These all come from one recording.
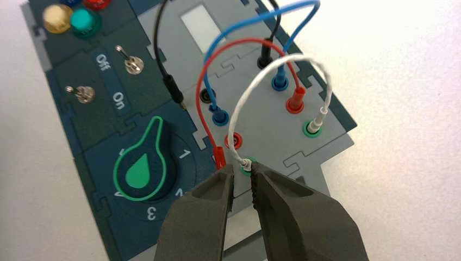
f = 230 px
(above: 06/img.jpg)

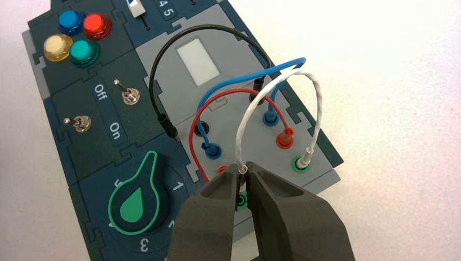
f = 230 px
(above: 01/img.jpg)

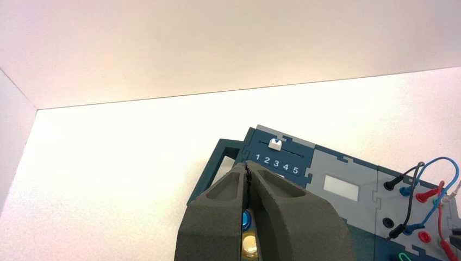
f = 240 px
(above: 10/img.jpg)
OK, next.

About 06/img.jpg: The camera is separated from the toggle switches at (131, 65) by 20.6 centimeters.
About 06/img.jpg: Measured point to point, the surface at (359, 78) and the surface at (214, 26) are 17.7 centimeters apart.
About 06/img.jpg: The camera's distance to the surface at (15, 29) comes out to 36.3 centimeters.
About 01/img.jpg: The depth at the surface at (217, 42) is 22.9 centimeters.
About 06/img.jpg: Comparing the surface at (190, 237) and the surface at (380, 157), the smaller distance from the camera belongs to the surface at (190, 237).
